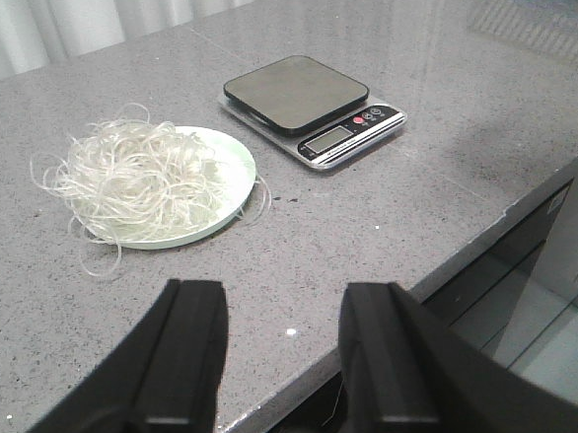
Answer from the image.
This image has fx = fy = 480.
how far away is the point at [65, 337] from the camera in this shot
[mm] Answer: 381 mm
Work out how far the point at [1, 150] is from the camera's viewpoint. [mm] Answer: 572 mm
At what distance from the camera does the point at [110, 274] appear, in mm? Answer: 426 mm
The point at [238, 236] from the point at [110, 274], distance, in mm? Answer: 116 mm
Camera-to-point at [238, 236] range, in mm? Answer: 454 mm
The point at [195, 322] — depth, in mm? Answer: 97 mm
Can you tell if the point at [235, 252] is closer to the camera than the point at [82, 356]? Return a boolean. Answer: false
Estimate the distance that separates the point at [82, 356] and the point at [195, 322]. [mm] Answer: 316 mm
